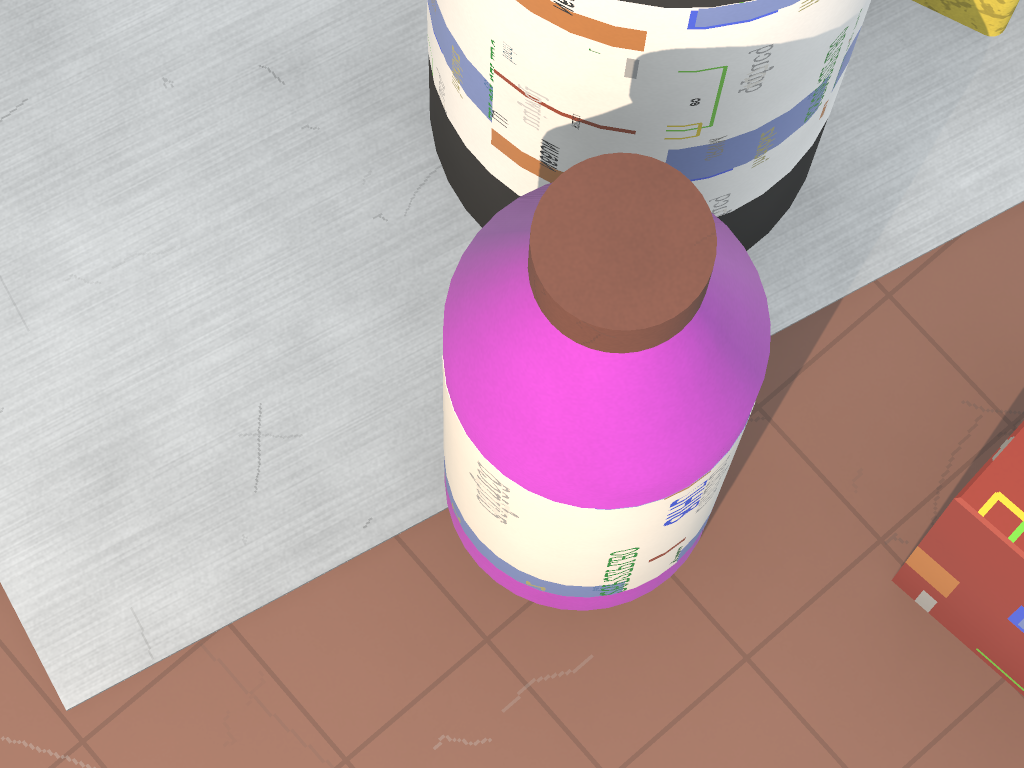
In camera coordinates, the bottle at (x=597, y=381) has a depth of four hundred sixty-two millimetres.
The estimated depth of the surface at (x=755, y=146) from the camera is five hundred thirty-eight millimetres.
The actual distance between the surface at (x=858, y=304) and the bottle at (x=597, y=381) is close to one hundred sixty-two millimetres.
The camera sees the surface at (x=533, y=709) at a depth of five hundred eighty-six millimetres.
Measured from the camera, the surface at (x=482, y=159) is five hundred seventy-two millimetres away.
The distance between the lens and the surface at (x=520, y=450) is four hundred eighty-one millimetres.
